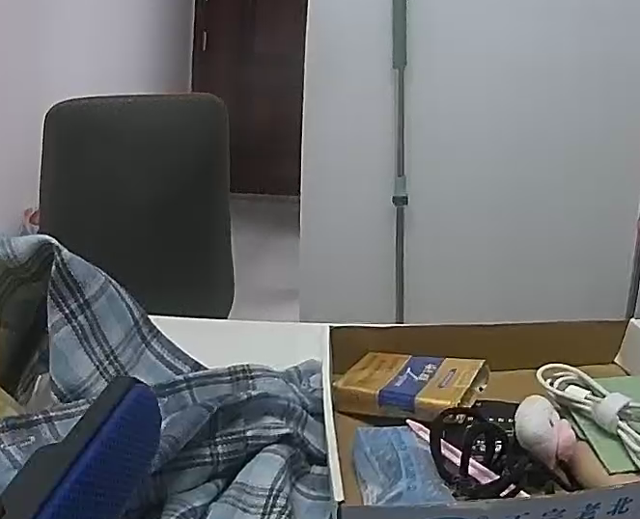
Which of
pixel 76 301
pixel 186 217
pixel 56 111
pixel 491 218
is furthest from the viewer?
pixel 491 218

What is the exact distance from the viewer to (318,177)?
4.842 feet

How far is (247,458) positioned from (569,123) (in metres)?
1.311

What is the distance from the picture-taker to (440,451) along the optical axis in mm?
291

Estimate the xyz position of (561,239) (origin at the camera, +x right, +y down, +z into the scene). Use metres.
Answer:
(0.619, -0.045, 1.442)

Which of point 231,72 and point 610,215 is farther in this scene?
point 231,72

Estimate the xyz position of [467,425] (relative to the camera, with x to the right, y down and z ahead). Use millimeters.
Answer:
(84, 99, 332)

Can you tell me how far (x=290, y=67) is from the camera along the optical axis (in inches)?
155.18

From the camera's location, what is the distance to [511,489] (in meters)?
0.273

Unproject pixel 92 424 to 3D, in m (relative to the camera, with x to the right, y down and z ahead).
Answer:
(-0.040, 0.029, 0.096)

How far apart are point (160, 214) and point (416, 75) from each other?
2.331ft

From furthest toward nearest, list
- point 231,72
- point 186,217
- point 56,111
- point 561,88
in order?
1. point 231,72
2. point 561,88
3. point 186,217
4. point 56,111

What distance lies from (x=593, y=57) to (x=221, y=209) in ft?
3.152

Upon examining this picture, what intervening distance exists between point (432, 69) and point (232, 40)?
2.965 m

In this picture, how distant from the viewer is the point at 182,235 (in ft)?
3.612

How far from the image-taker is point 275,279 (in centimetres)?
290.4

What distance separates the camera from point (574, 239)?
143.6 centimetres

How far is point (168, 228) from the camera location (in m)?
1.076

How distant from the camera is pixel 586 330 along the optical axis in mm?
418

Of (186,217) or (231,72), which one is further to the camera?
(231,72)

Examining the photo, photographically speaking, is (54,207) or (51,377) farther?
(54,207)

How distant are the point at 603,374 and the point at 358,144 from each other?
1101 mm

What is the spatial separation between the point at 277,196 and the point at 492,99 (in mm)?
2928
